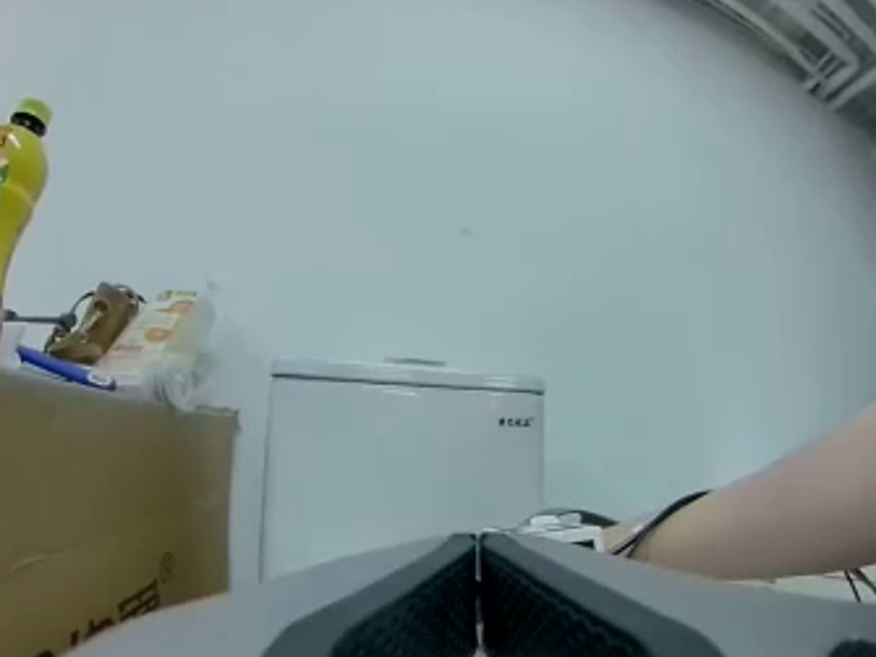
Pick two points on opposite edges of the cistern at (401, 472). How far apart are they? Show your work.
Physical span ≈ 34.4 cm
Opposite edges: (264, 470), (541, 475)
Span in pixels = √((541 − 264)² + (475 − 470)²) = 277 px
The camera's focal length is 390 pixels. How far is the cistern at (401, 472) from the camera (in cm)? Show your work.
Distance = focal length × physical span / span in pixels = 390 × 34.4 / 277 = 48.4 cm
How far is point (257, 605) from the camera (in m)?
0.067
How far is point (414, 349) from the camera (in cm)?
72.0
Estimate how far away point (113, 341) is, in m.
0.422
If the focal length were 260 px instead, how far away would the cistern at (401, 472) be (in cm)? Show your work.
Distance = focal length × physical span / span in pixels = 260 × 34.4 / 277 = 32.3 cm
